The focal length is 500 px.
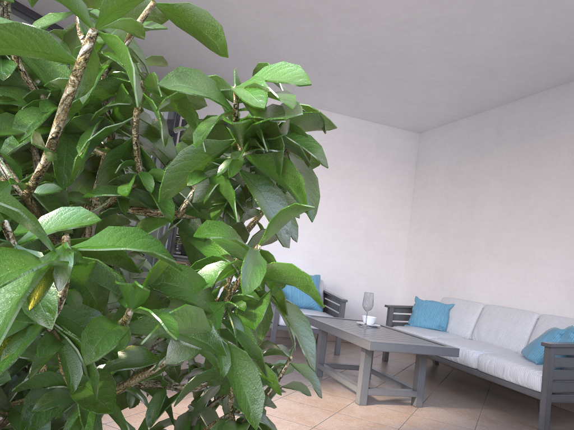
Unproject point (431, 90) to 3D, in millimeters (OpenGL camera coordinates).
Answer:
(1522, 1315, -5240)

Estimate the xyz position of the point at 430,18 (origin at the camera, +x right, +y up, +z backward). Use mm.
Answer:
(1095, 1507, -3802)

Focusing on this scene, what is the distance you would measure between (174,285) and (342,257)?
20.2ft

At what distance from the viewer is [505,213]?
5107 millimetres

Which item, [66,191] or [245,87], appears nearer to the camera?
[245,87]

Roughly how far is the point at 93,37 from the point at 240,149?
0.10 m

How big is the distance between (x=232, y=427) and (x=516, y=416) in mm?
3976

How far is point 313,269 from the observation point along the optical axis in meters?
6.22

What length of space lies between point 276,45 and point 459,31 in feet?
5.36

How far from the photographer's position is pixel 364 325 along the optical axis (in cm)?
406

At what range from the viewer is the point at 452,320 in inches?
203

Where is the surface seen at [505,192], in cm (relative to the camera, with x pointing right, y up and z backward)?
(227, 23, -514)

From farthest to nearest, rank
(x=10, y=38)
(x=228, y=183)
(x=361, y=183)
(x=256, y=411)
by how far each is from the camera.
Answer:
(x=361, y=183), (x=228, y=183), (x=256, y=411), (x=10, y=38)

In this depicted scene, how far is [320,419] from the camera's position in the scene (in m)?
3.00

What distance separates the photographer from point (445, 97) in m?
5.39

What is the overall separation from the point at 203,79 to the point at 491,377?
4.16m

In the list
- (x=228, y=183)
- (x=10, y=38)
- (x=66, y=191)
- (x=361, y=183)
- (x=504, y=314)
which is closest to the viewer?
(x=10, y=38)

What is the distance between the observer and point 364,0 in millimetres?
3682

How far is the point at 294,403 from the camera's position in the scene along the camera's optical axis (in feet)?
10.7

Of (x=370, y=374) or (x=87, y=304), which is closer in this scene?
(x=87, y=304)

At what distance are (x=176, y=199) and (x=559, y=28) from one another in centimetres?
420

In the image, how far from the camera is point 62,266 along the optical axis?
0.64ft

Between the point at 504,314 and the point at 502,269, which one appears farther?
the point at 502,269
